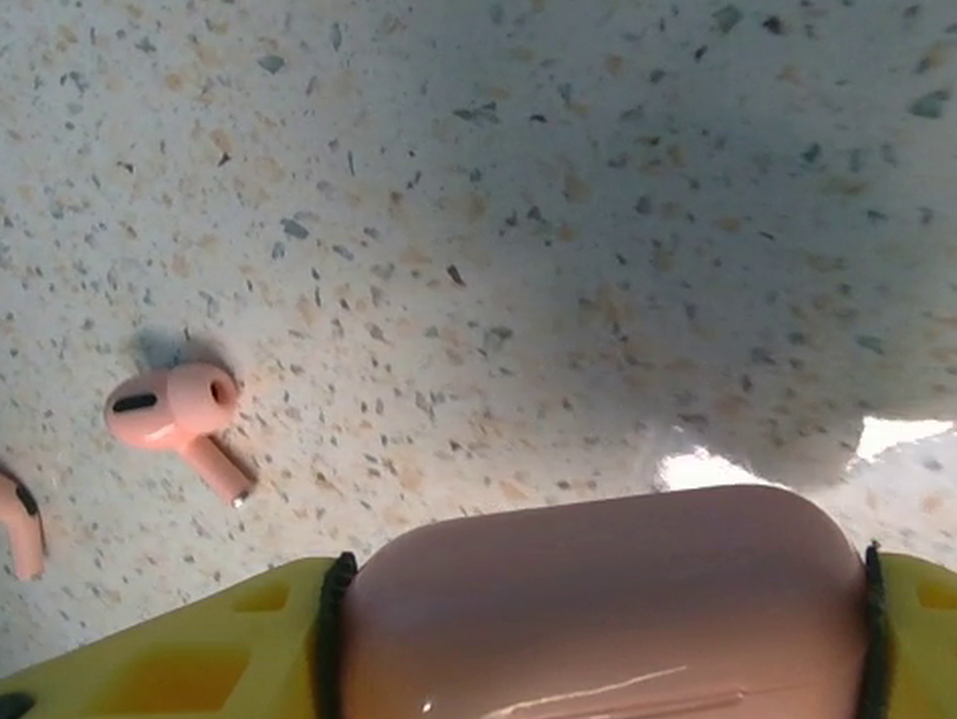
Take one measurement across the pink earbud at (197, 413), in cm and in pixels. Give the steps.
True size ≈ 1.8 cm
Endpoints: (176, 451), (222, 370)
Size in pixels = √((222 - 176)² + (451 - 370)²) = 93 px
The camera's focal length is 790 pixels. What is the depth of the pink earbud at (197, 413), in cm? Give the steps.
Depth = focal length · true size / size in pixels = 790 · 1.8 / 93 = 15.3 cm
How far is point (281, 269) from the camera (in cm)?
13.5
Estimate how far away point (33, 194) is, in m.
0.146
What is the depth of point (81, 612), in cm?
20.2
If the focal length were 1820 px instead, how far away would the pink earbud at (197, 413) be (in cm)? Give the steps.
Depth = focal length · true size / size in pixels = 1820 · 1.8 / 93 = 35.2 cm
